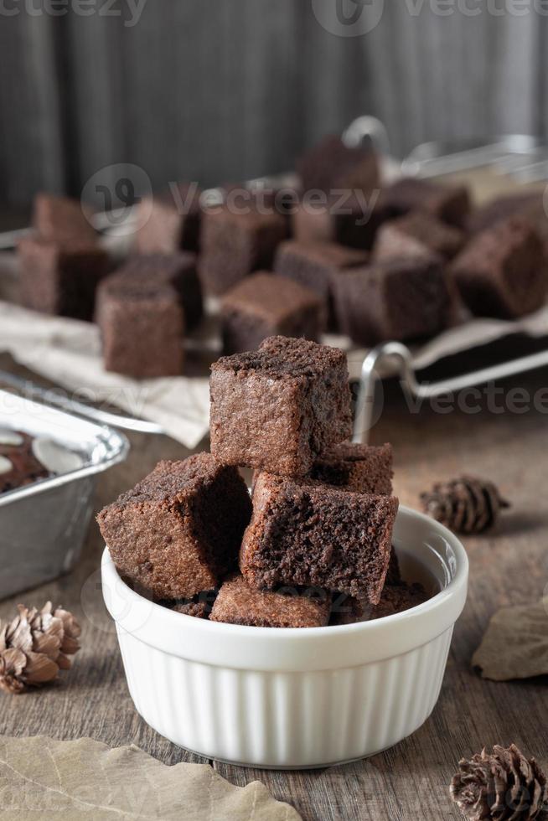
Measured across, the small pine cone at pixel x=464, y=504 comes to 1.8 cm.
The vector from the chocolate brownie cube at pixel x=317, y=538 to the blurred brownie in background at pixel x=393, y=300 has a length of 22.1 cm.
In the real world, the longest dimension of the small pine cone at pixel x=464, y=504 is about 2.9 cm.
